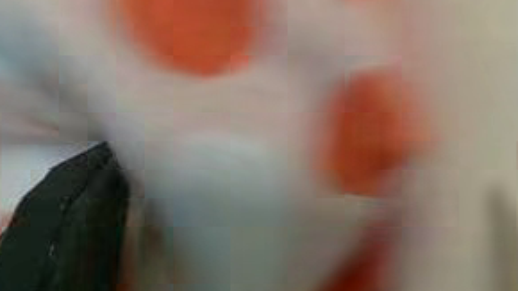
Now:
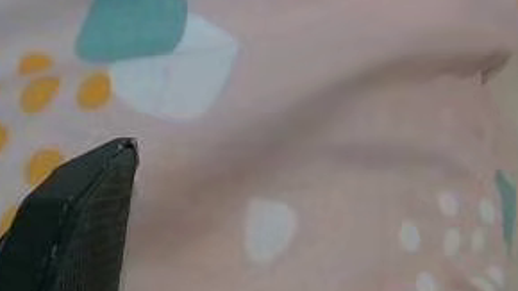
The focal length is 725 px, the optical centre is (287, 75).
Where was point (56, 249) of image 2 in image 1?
on the gripper
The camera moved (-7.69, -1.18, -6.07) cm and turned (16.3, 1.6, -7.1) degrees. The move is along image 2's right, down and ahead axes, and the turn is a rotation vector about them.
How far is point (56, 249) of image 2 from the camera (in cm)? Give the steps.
Same point in image 1: it moves with the camera, so can't triangulate
Depth by eye ≈ 7.9 cm
